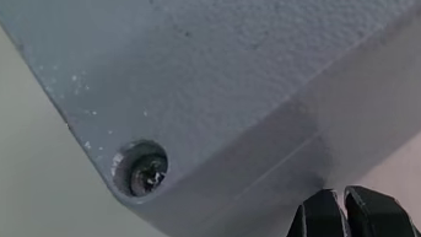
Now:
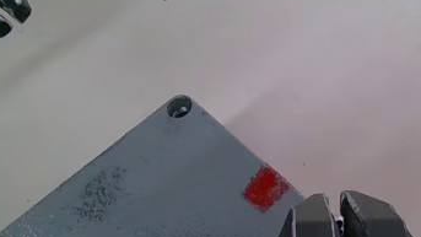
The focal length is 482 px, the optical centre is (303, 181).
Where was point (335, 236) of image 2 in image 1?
on the gripper
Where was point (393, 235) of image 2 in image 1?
on the gripper
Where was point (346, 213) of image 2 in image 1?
on the gripper
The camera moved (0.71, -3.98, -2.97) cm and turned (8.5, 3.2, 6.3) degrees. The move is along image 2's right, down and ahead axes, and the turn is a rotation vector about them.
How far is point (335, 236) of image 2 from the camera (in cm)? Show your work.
In image 1: it moves with the camera, so can't triangulate
Depth ≈ 7.5 cm
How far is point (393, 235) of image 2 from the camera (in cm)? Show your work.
In image 1: it moves with the camera, so can't triangulate
Depth ≈ 7.4 cm
